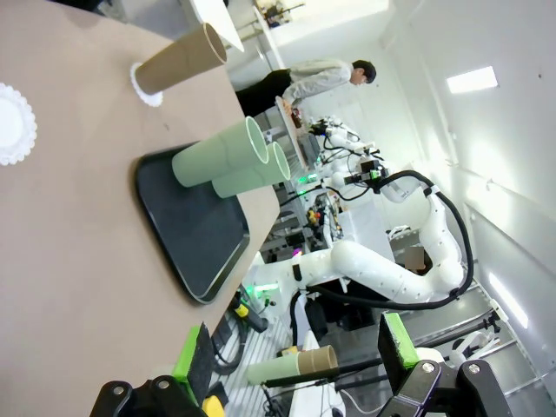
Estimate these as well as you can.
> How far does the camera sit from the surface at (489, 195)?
Around 3.04 m
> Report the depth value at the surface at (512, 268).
Around 2.81 m
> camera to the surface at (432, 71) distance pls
Around 3.47 m
